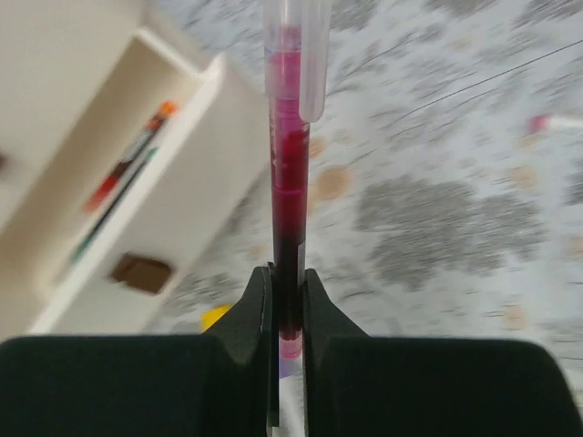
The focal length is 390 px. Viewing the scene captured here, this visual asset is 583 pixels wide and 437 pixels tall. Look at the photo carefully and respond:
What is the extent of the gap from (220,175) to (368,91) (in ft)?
0.536

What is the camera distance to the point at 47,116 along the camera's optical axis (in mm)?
239

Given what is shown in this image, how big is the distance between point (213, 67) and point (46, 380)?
206 mm

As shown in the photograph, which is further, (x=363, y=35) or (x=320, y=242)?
(x=363, y=35)

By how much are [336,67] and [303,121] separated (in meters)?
0.293

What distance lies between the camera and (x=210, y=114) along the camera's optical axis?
215 millimetres

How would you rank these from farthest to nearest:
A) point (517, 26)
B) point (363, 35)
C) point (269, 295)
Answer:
point (363, 35) → point (517, 26) → point (269, 295)

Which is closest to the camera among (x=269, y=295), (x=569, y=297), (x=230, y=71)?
(x=269, y=295)

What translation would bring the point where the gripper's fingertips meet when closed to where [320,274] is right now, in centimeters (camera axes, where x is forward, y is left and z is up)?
(17.3, -2.4, -2.6)

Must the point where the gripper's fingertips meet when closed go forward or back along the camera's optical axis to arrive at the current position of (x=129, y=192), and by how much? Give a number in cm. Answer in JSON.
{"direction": "forward", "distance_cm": 7.3}

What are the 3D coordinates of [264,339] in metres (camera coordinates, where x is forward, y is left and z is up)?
(0.080, 0.005, -0.025)

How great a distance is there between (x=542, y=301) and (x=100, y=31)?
32.2 centimetres

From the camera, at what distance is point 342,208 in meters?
0.325

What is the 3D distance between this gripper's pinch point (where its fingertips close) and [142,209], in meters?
0.114

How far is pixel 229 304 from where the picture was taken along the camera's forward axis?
0.355 metres

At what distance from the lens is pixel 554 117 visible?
26.7 centimetres

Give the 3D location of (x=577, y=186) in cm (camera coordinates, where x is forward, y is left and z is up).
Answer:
(25.4, -18.9, 2.1)

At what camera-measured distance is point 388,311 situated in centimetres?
29.2

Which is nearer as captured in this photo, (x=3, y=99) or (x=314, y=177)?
(x=3, y=99)

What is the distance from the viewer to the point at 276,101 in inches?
3.48

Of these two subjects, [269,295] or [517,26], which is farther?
[517,26]

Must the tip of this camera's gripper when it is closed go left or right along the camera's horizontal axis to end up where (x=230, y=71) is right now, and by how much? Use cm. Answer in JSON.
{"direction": "left", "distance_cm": 3.4}

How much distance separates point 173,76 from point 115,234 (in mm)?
156

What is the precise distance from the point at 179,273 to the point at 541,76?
0.296m

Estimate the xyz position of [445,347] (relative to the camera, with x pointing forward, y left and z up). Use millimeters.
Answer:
(33, -13, -11)

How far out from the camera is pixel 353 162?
12.99 inches

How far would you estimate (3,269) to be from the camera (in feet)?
1.065
